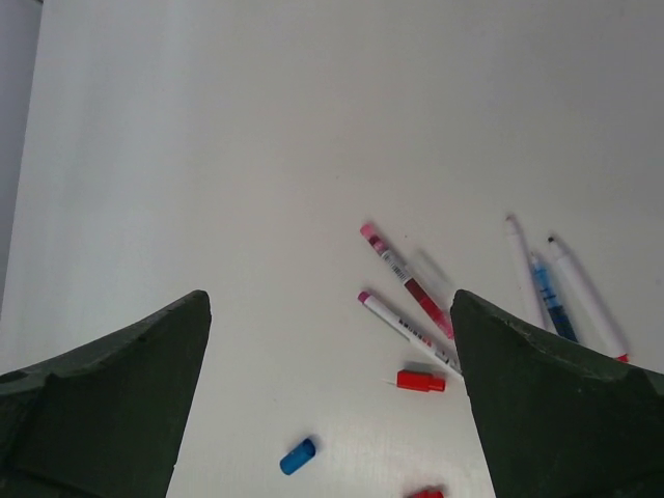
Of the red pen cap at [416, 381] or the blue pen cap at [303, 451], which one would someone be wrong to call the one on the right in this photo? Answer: the blue pen cap
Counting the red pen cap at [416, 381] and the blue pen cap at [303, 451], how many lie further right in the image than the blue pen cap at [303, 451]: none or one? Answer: one
